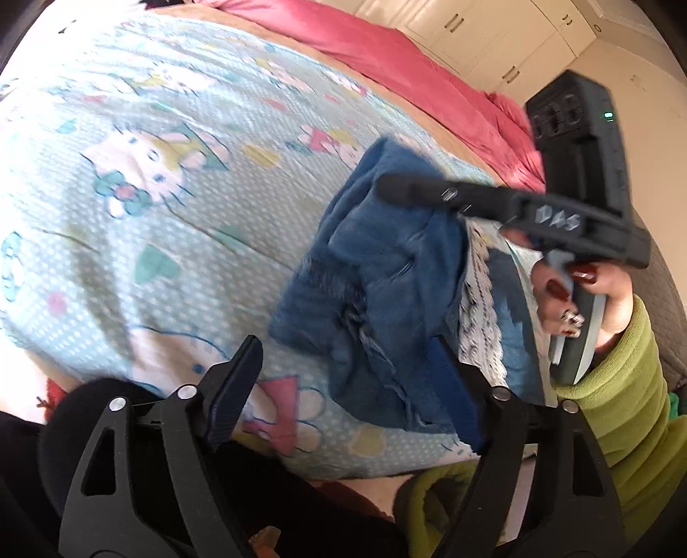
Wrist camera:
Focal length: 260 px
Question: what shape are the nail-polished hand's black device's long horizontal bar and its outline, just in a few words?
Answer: long, straight and narrow

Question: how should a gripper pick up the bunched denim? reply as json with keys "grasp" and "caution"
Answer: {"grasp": "pinch a raised fold of the denim and lift slowly", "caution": "avoid catching the sheet underneath or the person's hand nearby"}

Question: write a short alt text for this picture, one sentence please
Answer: a gripper's view of crumpled denim on a bed with a cartoon-print sheet, with a person's hand holding a black device.

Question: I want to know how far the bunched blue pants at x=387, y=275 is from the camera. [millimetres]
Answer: 131 mm.

